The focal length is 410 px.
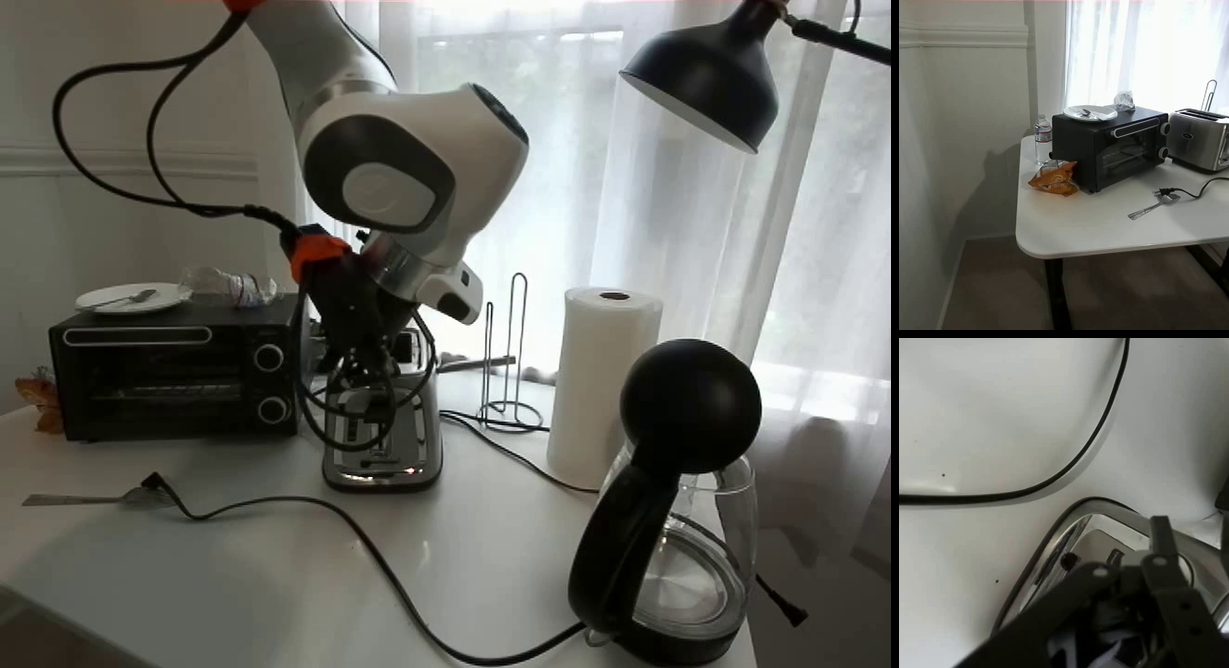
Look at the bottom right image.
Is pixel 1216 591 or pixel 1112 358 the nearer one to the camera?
pixel 1216 591

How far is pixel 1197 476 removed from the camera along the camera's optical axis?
0.427m

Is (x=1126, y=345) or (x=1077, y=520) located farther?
(x=1126, y=345)

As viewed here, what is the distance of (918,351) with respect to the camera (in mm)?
294

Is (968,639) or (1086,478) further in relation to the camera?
(1086,478)

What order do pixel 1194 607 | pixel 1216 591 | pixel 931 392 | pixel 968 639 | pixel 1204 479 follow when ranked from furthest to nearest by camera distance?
pixel 1204 479 > pixel 968 639 > pixel 931 392 > pixel 1216 591 > pixel 1194 607

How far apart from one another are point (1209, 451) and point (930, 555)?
296 millimetres

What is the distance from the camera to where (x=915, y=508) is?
308 millimetres

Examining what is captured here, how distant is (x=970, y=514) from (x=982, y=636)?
0.102 meters

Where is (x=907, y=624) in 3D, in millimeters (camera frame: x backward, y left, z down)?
(-320, 113, 89)

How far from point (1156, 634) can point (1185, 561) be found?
0.486ft

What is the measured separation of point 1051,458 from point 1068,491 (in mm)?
33

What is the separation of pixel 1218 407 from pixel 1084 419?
0.554 feet

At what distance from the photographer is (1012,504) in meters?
0.339

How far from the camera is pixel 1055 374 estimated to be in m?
0.339

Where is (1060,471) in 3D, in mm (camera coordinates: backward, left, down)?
(-352, 2, -27)

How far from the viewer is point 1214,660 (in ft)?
0.245

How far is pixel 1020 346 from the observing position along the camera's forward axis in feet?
1.060

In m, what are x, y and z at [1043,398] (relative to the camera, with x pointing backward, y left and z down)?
(-0.337, 0.016, -0.085)

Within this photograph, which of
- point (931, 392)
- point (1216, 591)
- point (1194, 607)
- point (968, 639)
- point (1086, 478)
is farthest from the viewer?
point (1086, 478)

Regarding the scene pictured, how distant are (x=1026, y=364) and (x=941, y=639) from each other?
224mm

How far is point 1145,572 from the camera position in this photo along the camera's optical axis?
119 mm

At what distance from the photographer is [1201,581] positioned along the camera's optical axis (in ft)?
0.735
